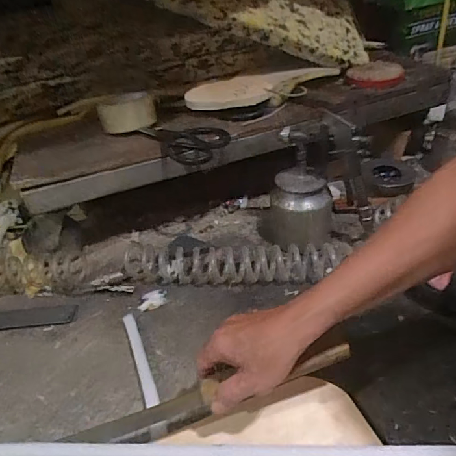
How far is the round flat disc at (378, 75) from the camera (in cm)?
78.2
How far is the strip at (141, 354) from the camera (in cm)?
55.2
